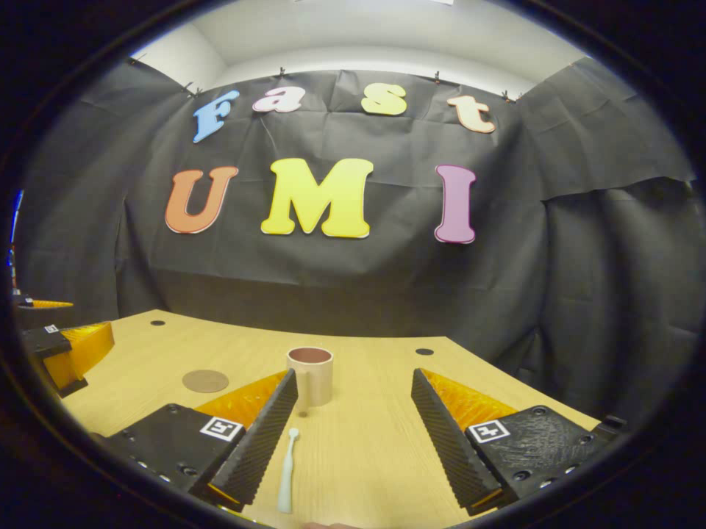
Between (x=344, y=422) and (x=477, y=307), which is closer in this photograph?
(x=344, y=422)

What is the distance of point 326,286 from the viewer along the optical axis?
718 millimetres

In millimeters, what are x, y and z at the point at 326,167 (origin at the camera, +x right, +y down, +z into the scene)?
(-91, -368, 726)

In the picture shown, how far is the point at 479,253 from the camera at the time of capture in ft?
2.30

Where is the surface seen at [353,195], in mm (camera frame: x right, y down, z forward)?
(0, -249, 721)

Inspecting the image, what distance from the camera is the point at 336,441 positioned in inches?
8.71

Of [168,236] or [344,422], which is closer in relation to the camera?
[344,422]

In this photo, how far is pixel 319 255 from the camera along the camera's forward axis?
715 mm

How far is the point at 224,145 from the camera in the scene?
28.17 inches

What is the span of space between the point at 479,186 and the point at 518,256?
1.033 feet

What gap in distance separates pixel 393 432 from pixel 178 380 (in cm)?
37.8

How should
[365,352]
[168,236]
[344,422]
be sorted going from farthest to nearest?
[168,236] > [365,352] > [344,422]

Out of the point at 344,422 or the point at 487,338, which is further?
the point at 487,338

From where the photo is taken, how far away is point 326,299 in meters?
0.72

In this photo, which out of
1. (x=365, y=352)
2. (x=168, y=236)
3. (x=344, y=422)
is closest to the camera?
(x=344, y=422)

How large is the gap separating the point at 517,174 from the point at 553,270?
439 mm

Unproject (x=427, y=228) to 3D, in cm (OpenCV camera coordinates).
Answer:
(23.2, -13.0, 70.1)

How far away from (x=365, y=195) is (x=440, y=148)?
36.6 cm

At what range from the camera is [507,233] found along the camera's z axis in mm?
693

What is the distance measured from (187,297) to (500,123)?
57.78 inches

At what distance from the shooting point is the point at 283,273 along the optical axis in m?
0.71

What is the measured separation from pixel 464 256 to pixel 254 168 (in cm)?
79.6

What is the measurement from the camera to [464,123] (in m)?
0.71
